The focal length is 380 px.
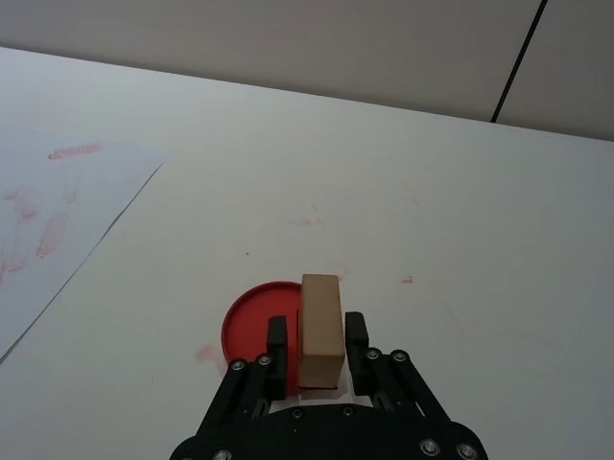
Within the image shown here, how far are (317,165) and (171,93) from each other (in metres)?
0.187

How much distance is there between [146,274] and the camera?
0.243 metres

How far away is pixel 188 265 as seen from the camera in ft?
0.813

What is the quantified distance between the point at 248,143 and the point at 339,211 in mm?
111

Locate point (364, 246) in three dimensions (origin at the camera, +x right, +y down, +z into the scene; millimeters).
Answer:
(38, 12, 262)

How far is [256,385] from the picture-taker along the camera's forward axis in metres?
0.138

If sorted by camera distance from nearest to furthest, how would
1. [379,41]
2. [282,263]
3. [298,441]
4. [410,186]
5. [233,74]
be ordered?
[298,441] → [282,263] → [410,186] → [379,41] → [233,74]

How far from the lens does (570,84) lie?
35.1 centimetres

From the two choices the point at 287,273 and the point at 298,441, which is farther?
the point at 287,273

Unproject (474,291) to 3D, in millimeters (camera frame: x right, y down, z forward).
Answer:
(108, 40, 244)

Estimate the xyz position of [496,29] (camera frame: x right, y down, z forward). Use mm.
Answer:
(169, -181, 336)

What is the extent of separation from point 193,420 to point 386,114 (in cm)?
31.0

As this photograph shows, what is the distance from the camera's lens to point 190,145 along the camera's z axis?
0.329 m

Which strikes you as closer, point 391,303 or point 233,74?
point 391,303

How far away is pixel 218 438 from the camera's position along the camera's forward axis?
0.102 meters

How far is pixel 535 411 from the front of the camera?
19.8 cm

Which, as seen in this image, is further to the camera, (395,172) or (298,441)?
(395,172)

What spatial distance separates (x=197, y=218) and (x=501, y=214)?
227 mm

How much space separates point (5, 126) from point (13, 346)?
23.6 centimetres

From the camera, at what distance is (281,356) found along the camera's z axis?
15.4 centimetres

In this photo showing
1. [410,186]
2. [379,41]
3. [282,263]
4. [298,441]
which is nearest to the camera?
[298,441]

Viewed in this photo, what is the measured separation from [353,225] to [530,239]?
128 mm

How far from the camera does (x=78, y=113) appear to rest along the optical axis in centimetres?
35.6
